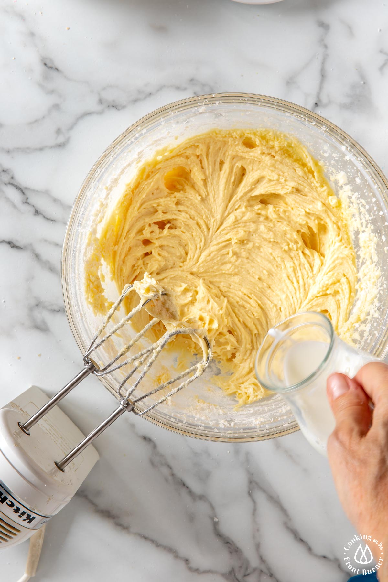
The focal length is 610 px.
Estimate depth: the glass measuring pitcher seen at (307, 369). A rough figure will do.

Roughly 42 centimetres from the viewpoint.

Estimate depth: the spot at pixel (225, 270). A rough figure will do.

Roughly 54 centimetres from the viewpoint.

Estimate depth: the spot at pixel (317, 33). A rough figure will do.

Roughly 54 centimetres from the viewpoint.

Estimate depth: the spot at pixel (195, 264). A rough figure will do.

Roughly 54 centimetres from the viewpoint.

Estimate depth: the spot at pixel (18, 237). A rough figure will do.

Roughly 54 centimetres from the viewpoint.

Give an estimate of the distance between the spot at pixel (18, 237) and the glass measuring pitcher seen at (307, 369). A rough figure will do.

Best guess: 28 centimetres.

